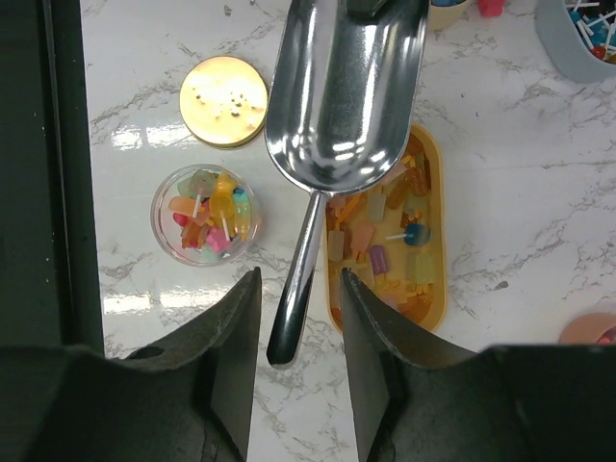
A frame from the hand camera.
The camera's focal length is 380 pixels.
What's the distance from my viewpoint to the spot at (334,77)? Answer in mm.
Roughly 156 mm from the viewpoint.
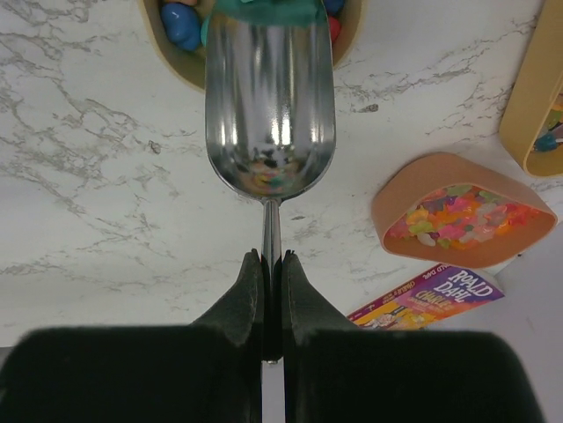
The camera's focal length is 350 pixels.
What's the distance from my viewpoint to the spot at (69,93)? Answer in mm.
Roughly 214 mm from the viewpoint.
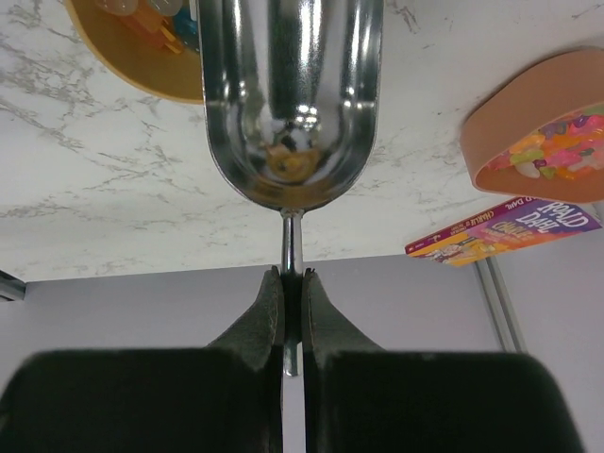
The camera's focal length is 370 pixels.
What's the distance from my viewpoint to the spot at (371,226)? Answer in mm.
Roughly 435 mm from the viewpoint.
